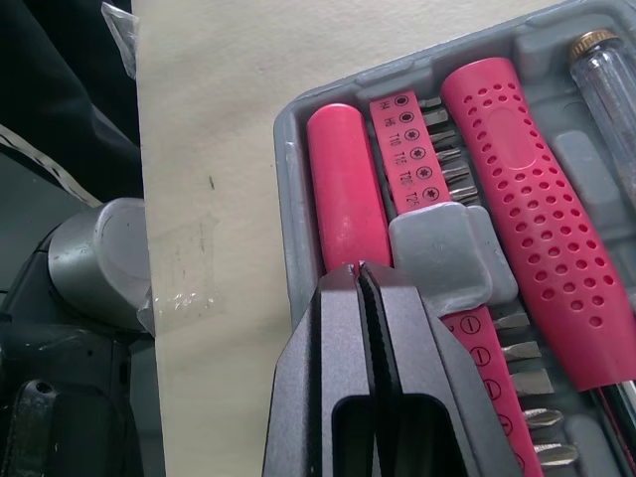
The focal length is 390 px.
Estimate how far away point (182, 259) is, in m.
0.159
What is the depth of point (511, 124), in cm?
11.5
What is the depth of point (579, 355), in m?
0.091
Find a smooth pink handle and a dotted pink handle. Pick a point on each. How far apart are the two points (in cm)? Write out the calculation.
Smooth pink handle: pixel (344, 189), depth ~ 12.1 cm
Dotted pink handle: pixel (528, 199), depth ~ 10.6 cm
Difference across the image ~ 4.9 cm
Depth difference = 12.1 - 10.6 = 1.5 cm
Distance = sqrt(difference across the image**2 + depth difference**2) = sqrt(4.9**2 + 1.5**2) = 5.1 cm
